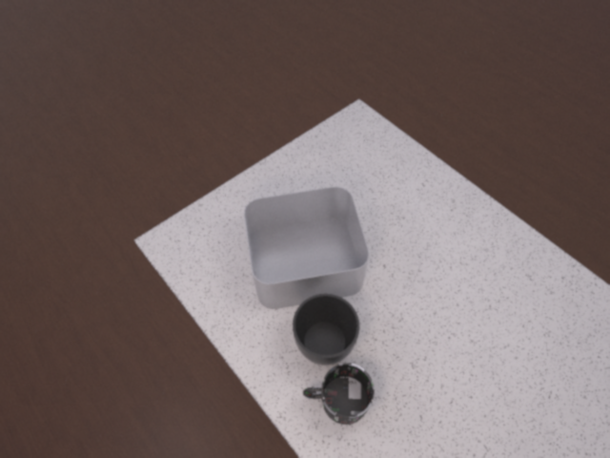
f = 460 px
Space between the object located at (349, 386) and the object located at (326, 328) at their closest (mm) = 10 millimetres
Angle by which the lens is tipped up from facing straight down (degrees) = 33°
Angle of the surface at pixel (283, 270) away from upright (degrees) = 90°
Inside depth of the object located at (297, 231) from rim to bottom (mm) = 118 millimetres
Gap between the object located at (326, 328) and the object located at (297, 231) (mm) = 26 millimetres
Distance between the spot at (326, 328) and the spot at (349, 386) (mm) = 125 millimetres
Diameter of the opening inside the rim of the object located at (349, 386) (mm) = 88 millimetres
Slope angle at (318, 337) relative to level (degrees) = 0°
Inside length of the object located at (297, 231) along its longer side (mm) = 230 millimetres
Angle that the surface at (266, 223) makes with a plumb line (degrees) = 2°
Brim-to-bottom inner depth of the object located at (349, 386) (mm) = 73 millimetres
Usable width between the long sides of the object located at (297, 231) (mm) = 202 millimetres
